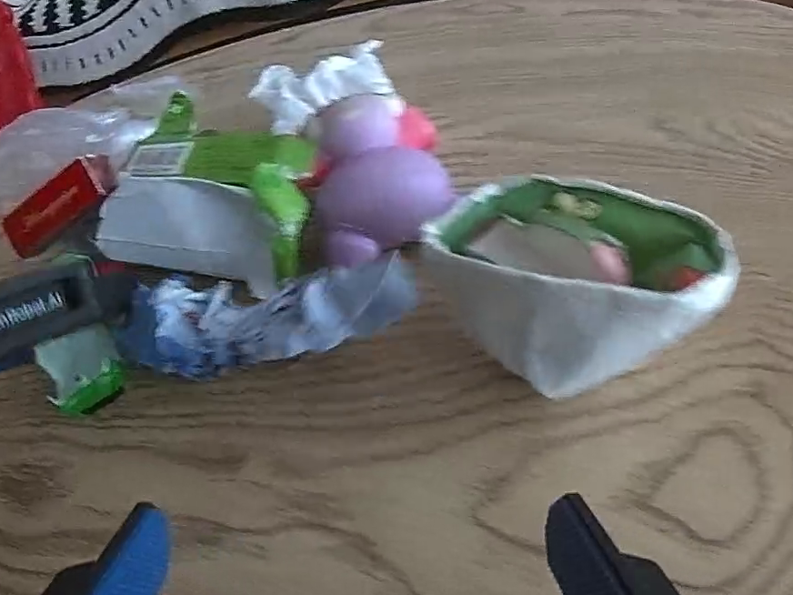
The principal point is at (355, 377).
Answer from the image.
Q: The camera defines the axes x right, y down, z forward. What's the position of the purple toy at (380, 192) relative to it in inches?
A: (0.3, -2.4, 7.7)
